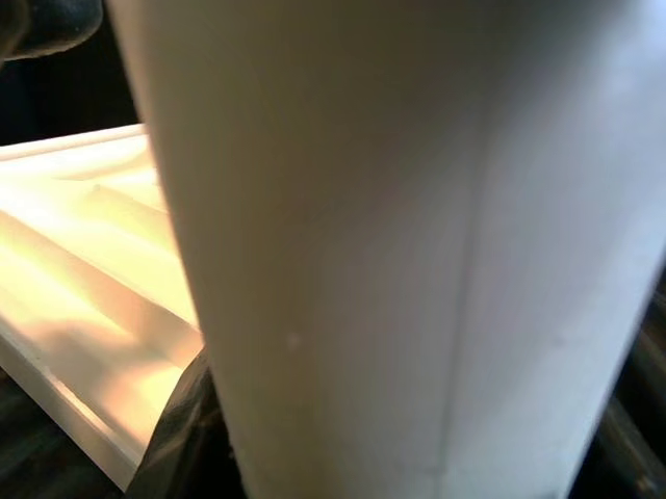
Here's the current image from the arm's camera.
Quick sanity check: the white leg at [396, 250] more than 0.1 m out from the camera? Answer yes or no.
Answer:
No
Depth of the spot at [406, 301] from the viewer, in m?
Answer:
Around 0.050 m
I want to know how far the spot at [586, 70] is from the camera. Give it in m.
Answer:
Around 0.042 m
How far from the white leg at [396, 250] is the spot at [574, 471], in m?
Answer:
Around 0.046 m
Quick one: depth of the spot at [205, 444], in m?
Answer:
Around 0.060 m
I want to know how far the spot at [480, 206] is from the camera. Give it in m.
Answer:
Around 0.046 m
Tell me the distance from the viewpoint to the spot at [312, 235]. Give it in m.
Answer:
Around 0.049 m
